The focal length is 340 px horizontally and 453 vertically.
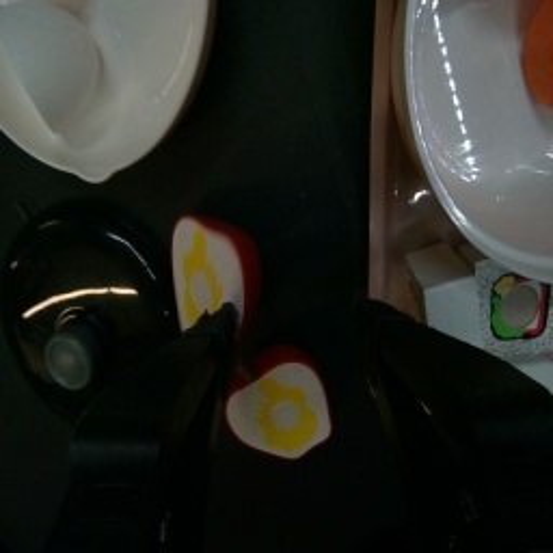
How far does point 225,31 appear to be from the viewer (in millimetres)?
160

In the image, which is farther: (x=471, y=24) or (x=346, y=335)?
(x=346, y=335)

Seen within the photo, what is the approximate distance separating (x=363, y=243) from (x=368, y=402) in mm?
73

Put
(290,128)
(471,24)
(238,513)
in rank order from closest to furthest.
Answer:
1. (471,24)
2. (290,128)
3. (238,513)

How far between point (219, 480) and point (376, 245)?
156mm

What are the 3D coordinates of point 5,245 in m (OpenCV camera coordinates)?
(-0.162, -0.013, 0.200)

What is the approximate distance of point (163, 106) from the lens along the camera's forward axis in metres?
0.16

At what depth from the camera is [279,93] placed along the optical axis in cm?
16.5

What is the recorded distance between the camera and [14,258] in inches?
7.62

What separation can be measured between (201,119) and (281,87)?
42mm

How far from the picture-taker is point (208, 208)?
0.18 m

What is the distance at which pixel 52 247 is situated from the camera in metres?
0.19

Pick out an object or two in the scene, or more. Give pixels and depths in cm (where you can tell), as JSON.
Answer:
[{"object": "black bowl", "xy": [76, 314], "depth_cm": 19.2}, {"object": "white plate", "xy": [463, 165]}, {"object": "white bowl", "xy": [89, 65], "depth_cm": 15.1}]

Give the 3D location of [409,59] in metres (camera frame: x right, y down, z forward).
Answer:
(0.040, -0.050, 0.104)

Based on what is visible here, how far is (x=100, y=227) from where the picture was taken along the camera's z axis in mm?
183

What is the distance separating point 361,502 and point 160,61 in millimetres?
222

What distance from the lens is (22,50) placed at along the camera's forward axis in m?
0.14

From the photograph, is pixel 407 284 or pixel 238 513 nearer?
pixel 407 284
